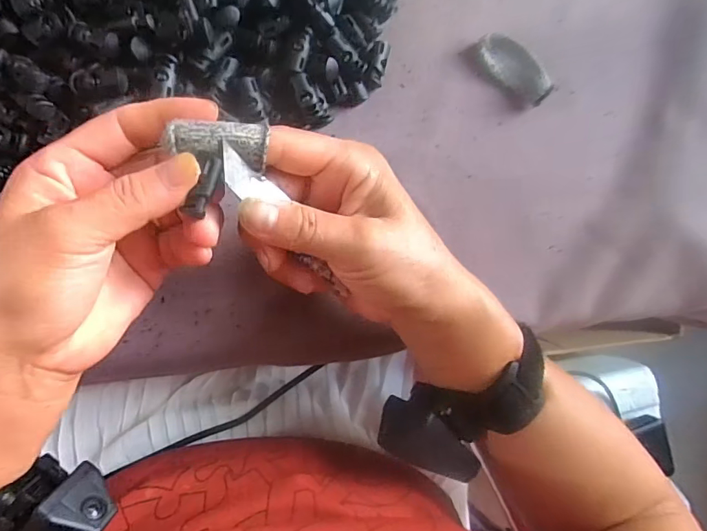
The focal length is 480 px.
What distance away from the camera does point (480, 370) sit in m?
0.263

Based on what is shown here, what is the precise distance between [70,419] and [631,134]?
0.447 meters

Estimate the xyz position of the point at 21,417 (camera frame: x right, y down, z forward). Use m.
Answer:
(-0.138, 0.063, 0.191)

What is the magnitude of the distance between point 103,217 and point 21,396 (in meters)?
0.081

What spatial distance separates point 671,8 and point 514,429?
0.317 meters

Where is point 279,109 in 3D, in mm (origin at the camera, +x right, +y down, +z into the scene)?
(-45, -94, 284)

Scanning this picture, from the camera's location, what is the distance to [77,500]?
0.213 m

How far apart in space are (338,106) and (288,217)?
11.9 centimetres

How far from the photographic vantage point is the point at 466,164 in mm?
321

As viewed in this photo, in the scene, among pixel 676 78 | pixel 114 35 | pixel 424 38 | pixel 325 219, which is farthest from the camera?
pixel 676 78

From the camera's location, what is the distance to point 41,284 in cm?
17.1

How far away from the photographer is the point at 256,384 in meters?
0.374

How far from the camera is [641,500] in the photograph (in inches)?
10.88

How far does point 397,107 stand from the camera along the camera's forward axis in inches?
12.11

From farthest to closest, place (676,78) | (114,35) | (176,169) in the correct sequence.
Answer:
1. (676,78)
2. (114,35)
3. (176,169)

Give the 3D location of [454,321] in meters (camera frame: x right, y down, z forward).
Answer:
(0.051, 0.028, 0.245)

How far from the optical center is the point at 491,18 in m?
0.318

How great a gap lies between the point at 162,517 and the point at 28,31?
267mm

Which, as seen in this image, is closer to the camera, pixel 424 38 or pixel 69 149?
pixel 69 149

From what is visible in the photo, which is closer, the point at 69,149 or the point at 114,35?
the point at 69,149

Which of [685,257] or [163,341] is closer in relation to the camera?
[163,341]

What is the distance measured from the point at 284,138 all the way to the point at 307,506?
0.188m

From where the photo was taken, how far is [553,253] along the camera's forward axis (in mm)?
334
